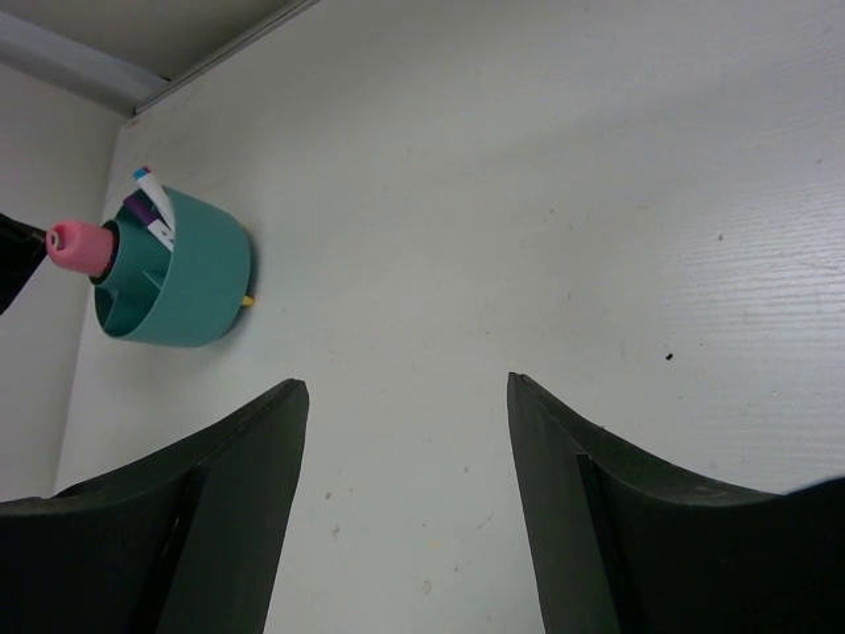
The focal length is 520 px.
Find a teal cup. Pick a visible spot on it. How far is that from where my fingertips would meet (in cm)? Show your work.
Where the fingertips would meet: at (406, 388), depth ≈ 14.9 cm
Teal cup: at (163, 297), depth ≈ 43.1 cm
Forward = object depth − fingertip depth = 43.1 − 14.9 = 28.2 cm
Right of the fingertips ≈ -21.2 cm
Down from the fingertips ≈ -3.8 cm
Total distance = √(forward² + right² + down²) = √(28.2² + (-21.2)² + (-3.8)²) = 35.5 cm
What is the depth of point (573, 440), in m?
0.095
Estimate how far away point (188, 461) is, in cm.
8.7
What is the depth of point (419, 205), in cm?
40.7
